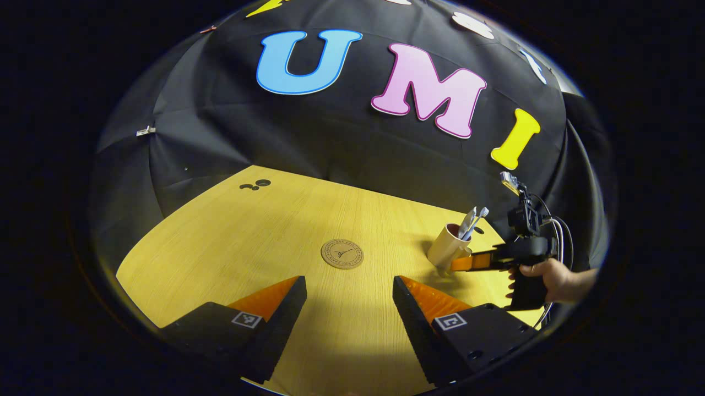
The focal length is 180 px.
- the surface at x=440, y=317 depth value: 2.8 inches
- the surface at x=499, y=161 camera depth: 19.7 inches
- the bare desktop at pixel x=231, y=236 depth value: 12.1 inches
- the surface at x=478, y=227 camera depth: 23.8 inches
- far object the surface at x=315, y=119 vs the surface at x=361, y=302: The surface at x=315, y=119
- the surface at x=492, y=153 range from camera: 19.2 inches
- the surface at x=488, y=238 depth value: 21.2 inches
